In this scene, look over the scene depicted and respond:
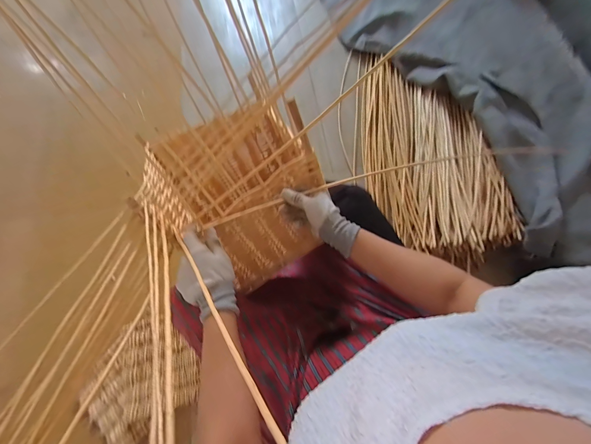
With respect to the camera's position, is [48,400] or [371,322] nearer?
[48,400]

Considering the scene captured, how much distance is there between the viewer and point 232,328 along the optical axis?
1.419 ft

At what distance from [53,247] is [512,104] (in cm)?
172.2

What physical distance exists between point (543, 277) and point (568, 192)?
0.953m

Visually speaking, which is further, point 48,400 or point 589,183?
point 589,183

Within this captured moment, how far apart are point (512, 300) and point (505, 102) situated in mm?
1041

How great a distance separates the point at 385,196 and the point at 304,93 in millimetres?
611

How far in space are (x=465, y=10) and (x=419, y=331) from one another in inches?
57.37

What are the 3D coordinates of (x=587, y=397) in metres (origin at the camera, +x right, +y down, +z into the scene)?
(0.188, 0.112, 0.177)

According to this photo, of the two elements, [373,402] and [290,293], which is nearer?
[373,402]

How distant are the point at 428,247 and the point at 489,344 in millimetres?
720

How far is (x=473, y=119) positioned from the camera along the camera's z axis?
101.4cm

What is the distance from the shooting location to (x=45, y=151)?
4.196 feet

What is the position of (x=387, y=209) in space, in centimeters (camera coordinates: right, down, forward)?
(34.0, -4.7, 101.5)

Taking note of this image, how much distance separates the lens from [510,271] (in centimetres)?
89.8

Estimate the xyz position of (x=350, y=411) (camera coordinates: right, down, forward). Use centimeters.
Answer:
(5.1, 17.6, 25.5)

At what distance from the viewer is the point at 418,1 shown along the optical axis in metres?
1.350

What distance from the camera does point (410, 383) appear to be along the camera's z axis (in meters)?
0.255

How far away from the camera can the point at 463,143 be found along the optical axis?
101.8cm

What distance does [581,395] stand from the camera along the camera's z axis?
17.9cm

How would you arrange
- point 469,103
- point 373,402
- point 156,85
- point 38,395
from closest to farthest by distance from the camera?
point 373,402, point 38,395, point 469,103, point 156,85

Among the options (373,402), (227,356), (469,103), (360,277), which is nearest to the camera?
(373,402)

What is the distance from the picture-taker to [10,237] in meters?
1.151
